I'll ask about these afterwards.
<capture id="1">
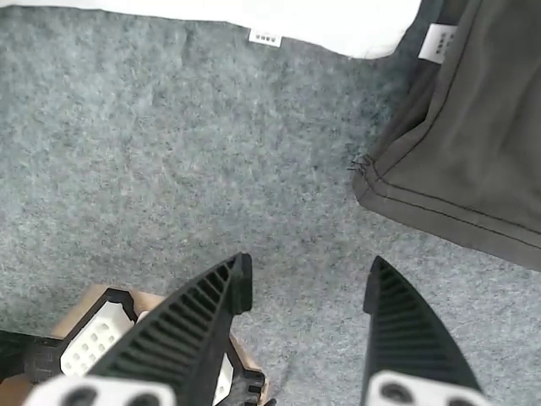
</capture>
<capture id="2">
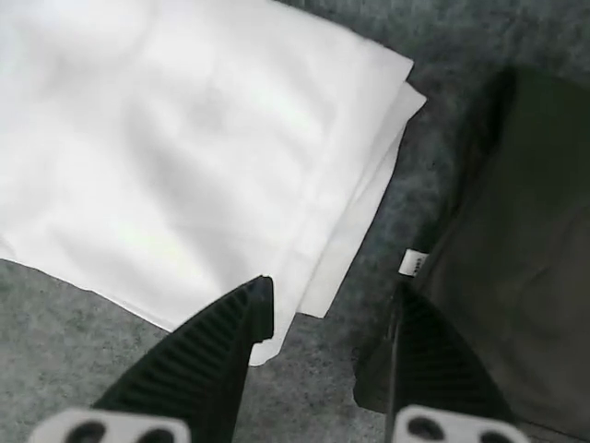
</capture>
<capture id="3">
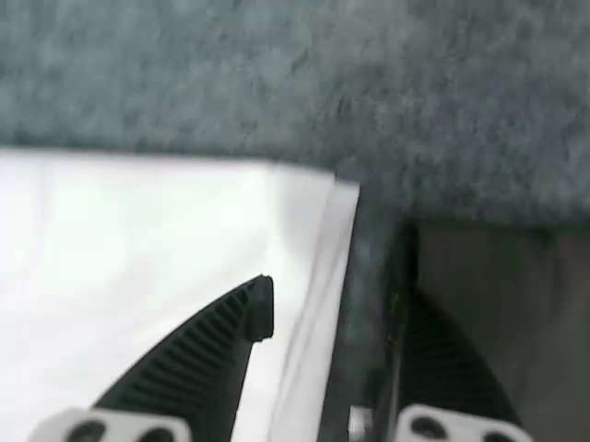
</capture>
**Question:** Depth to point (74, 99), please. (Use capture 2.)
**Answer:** 171 mm

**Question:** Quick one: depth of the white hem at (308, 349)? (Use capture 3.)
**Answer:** 169 mm

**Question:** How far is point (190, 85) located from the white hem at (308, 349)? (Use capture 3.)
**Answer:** 110 mm

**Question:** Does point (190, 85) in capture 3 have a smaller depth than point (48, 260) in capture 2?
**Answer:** yep

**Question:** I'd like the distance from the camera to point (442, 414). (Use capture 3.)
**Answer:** 74 mm

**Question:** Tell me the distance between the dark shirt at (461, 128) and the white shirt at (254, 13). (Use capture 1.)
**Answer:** 106 mm

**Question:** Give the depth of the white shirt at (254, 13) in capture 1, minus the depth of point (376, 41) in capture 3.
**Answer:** 35 mm

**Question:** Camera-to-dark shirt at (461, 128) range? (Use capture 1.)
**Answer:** 168 mm

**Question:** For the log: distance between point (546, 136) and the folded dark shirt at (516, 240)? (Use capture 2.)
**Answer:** 43 mm

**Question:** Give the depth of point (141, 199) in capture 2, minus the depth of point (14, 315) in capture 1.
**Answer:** -59 mm

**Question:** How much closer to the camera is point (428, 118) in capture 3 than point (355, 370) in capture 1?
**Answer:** 121 mm

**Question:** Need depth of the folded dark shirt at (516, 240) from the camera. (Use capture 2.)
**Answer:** 168 mm

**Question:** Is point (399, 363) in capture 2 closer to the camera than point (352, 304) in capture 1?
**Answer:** yep

